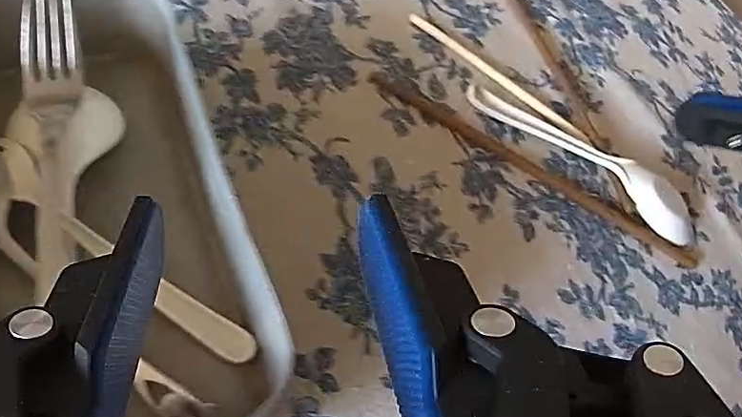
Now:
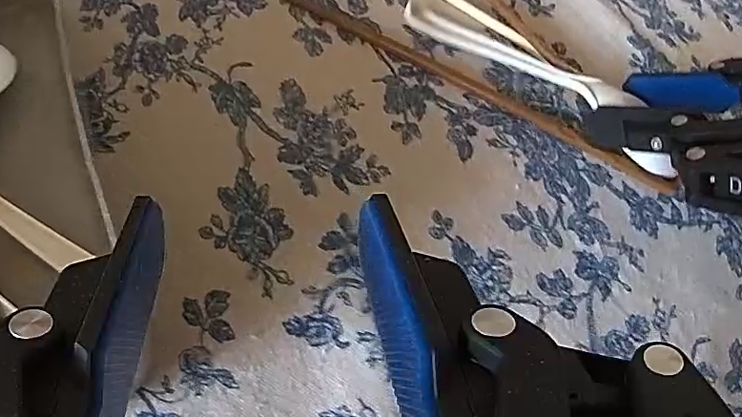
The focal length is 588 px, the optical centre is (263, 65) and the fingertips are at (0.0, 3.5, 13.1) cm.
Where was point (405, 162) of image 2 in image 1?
[481, 239]
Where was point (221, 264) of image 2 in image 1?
[326, 324]
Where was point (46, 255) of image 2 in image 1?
[193, 328]
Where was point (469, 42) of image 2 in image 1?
[531, 127]
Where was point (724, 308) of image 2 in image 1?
[728, 376]
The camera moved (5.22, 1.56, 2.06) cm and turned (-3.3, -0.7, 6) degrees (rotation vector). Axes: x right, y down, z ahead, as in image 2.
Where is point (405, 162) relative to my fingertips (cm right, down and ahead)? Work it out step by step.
In image 1: (481, 239)
Lens distortion: too large to triangulate
Depth: about 22.7 cm
Right of the camera: about 5.7 cm
Down from the camera: about 3.8 cm
From the fingertips = (right, down, depth) - fingertips = (5.7, 3.8, 22.7) - (0.0, 3.5, 13.1) = (5.7, 0.3, 9.6) cm
Between the fingers? no
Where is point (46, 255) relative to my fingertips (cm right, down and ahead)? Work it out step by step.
In image 1: (193, 328)
Lens distortion: too large to triangulate
Depth: about 18.8 cm
Right of the camera: about -7.6 cm
Down from the camera: about 6.6 cm
From the fingertips = (right, down, depth) - fingertips = (-7.6, 6.6, 18.8) - (0.0, 3.5, 13.1) = (-7.6, 3.1, 5.7) cm
Between the fingers? no
